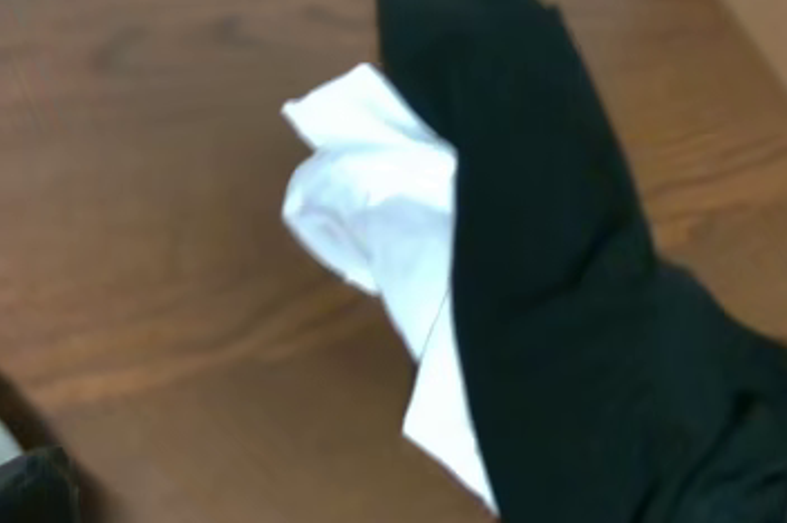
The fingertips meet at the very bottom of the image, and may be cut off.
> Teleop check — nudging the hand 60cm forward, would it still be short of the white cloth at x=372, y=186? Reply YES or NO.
NO.
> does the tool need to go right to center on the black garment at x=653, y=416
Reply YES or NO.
YES.
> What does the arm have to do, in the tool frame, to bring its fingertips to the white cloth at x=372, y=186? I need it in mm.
It's 42mm left, 96mm down and 390mm forward.
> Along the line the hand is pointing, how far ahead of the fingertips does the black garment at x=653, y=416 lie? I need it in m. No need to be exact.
Roughly 0.25m ahead of the tips.
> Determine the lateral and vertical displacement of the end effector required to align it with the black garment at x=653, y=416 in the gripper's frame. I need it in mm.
Shift 121mm right and 181mm down.
